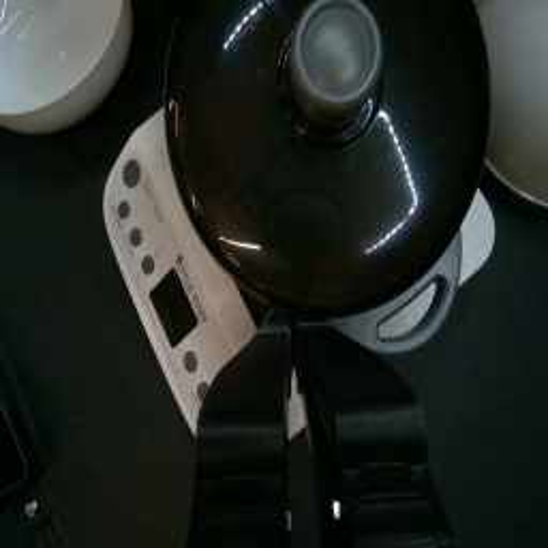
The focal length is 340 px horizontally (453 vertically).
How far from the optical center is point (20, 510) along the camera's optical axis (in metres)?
0.187

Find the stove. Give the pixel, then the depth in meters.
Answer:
(161, 281), 0.176 meters

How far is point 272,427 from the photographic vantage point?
72 millimetres

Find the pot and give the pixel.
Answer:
[322,153]

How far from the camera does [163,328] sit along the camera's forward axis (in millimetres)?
176

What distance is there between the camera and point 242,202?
11.0cm

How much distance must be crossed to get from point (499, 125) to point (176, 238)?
17.0 cm

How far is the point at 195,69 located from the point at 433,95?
0.255 feet

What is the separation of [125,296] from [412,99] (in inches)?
6.86

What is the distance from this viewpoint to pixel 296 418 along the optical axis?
16.1 cm

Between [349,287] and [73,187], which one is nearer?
[349,287]

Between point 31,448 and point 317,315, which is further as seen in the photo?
point 31,448

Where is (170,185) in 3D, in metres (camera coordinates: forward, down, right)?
(0.178, -0.038, -0.055)

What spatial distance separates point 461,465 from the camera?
181 millimetres

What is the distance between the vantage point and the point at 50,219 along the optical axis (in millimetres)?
215

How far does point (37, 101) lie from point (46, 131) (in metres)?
0.039

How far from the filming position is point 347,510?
71 mm

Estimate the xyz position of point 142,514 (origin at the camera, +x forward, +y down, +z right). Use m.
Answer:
(0.188, 0.099, -0.074)
